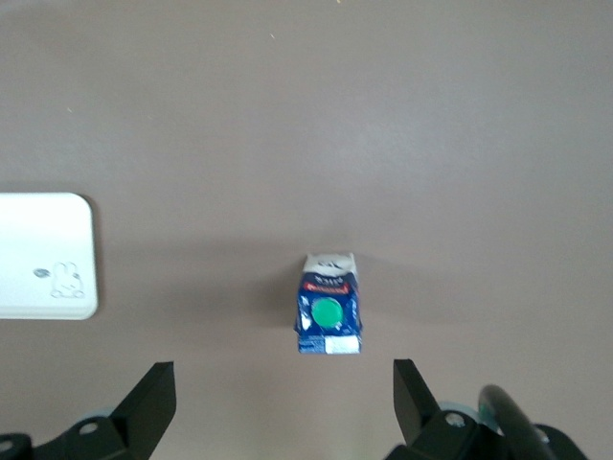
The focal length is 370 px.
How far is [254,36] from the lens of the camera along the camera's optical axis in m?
0.583

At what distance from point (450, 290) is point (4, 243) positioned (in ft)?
2.539

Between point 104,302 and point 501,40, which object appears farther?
point 104,302

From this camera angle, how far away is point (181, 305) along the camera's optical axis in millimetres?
644

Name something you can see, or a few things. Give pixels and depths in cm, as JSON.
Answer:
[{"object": "tray", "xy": [47, 254], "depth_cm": 64.1}, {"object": "milk", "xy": [329, 316], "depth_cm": 42.7}]

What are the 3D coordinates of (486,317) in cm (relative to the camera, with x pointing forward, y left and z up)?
(61.6, -29.6, -14.4)

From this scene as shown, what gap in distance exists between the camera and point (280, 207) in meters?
0.614

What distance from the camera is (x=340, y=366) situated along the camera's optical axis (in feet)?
2.105

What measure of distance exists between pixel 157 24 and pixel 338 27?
0.290 metres

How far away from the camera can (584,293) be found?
603 mm

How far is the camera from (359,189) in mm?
603

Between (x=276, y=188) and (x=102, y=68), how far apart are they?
13.67 inches

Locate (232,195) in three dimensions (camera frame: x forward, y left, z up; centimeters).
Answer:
(61.6, 12.7, 6.1)

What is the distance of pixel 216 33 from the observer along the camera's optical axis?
58.6 cm

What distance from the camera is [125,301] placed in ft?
2.128

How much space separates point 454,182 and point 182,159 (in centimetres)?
44.5

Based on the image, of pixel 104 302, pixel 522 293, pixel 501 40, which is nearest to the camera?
pixel 501 40
